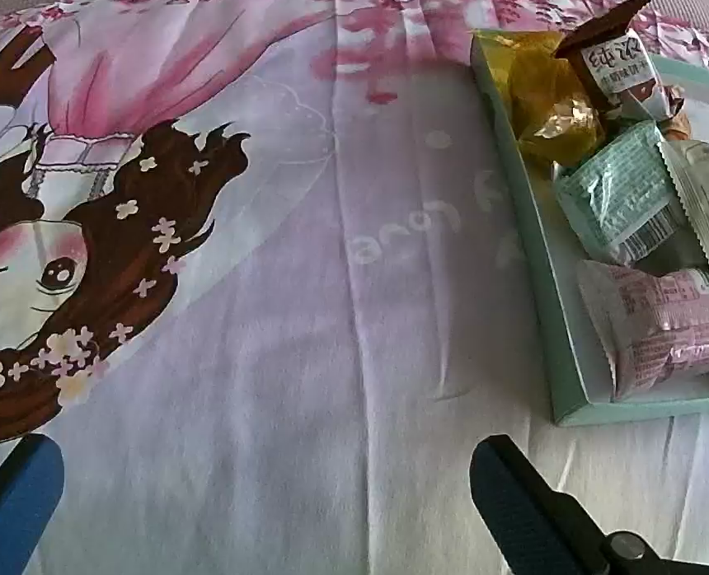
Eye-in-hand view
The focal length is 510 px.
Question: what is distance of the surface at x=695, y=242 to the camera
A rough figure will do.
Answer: 198 millimetres

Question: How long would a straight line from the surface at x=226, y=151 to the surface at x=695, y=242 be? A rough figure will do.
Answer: 242 millimetres

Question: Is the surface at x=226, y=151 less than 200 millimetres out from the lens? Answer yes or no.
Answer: no

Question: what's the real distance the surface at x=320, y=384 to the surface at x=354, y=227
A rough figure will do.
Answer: 77 millimetres

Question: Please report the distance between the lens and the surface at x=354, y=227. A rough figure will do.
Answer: 235 millimetres

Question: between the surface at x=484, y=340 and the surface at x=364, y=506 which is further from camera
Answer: the surface at x=484, y=340

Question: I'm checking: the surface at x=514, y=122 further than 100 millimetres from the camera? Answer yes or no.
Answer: yes

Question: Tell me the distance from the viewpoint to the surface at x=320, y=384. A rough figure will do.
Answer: 198 millimetres

